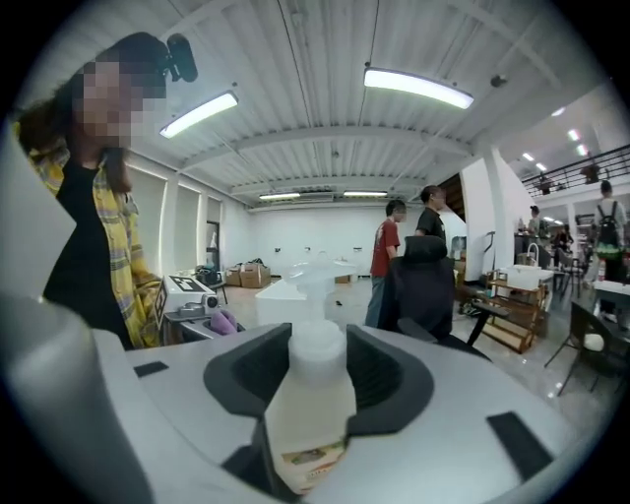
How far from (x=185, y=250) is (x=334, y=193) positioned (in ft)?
15.23

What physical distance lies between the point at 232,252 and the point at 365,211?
4.90 meters

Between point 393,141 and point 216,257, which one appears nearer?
point 393,141

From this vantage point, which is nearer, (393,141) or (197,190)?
(393,141)

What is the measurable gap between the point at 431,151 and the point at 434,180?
3.424 feet

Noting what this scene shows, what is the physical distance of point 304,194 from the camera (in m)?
4.65

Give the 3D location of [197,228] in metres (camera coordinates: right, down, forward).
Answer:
(-3.356, -0.666, 3.433)

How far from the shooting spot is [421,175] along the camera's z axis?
3.24 meters

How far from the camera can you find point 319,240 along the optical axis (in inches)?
213.12

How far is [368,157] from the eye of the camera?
271.1 centimetres

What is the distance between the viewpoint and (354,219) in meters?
5.25

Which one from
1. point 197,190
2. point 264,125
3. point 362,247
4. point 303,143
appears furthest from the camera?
point 362,247

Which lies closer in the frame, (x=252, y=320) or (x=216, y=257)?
(x=252, y=320)

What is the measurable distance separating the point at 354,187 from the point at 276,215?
3.01 metres

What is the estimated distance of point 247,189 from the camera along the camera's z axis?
391.6 centimetres

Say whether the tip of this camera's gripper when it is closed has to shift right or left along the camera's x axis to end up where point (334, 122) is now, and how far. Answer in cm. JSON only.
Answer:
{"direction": "right", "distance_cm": 24.6}

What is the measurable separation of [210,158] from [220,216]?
231.8 cm

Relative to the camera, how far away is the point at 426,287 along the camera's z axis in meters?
0.84

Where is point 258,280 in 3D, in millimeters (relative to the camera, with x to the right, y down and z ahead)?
(-1780, 810, 4199)

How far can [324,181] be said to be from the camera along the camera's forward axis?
3.71m

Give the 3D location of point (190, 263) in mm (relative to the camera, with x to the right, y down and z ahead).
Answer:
(-3457, 284, 3288)

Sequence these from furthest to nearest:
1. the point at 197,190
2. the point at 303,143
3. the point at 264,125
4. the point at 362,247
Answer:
1. the point at 362,247
2. the point at 197,190
3. the point at 303,143
4. the point at 264,125

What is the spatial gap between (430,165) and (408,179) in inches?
30.75

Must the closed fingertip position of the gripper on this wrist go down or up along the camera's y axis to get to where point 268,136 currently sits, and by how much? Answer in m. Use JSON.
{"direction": "up", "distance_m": 1.980}

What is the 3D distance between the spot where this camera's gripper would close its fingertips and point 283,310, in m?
1.49

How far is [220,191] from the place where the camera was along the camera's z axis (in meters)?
3.65

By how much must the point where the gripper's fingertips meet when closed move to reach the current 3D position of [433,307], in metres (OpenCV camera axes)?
(0.767, 0.309, 0.698)
